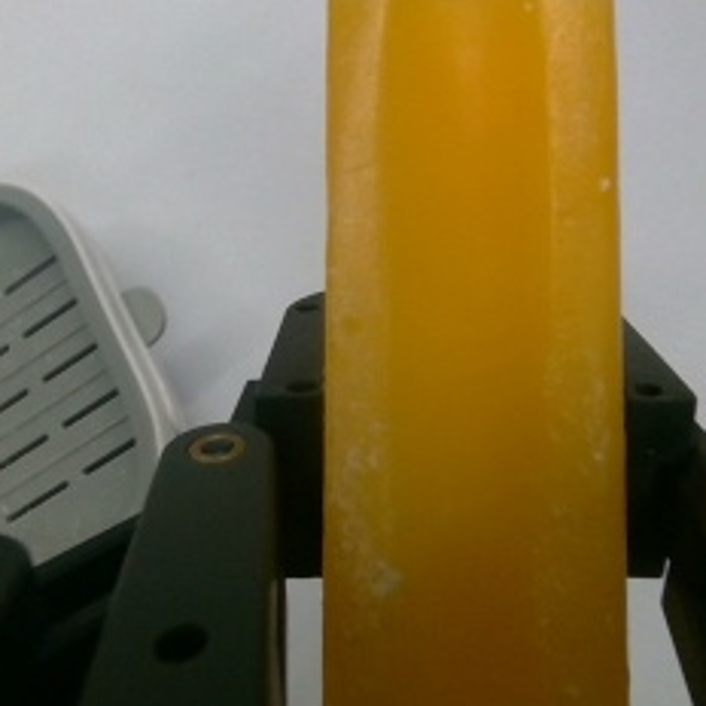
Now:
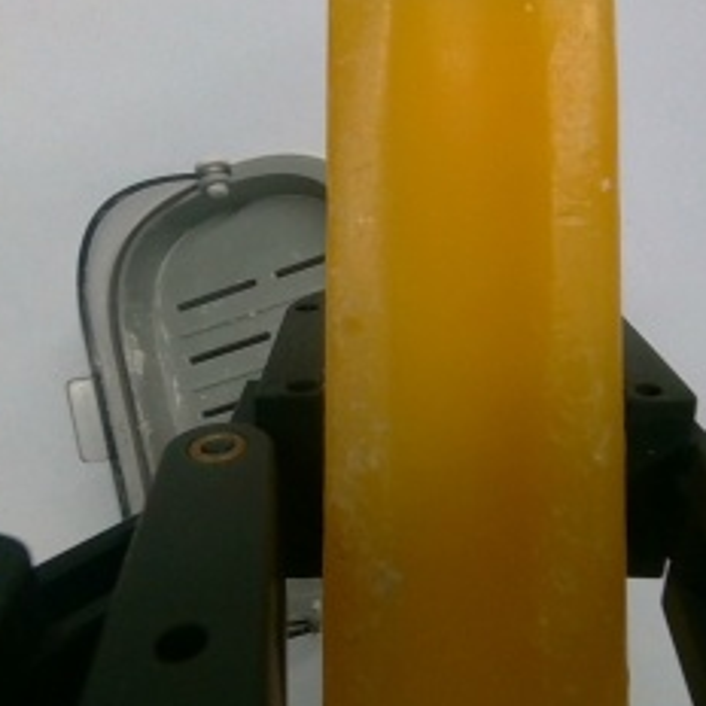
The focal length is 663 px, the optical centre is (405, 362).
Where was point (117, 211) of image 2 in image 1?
out of view
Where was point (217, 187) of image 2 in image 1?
out of view
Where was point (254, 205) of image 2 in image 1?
out of view
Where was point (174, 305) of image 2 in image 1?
out of view
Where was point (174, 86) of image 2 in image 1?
out of view
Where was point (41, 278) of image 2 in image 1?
out of view
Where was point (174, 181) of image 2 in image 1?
out of view
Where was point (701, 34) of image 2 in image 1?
out of view
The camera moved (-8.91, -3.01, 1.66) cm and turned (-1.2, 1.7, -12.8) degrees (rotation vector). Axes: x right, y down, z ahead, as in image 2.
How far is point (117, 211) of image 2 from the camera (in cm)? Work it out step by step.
Match in image 1: out of view, so can't triangulate
Depth ≈ 16.9 cm
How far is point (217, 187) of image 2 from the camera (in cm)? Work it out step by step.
Match in image 1: out of view, so can't triangulate
Depth ≈ 18.1 cm
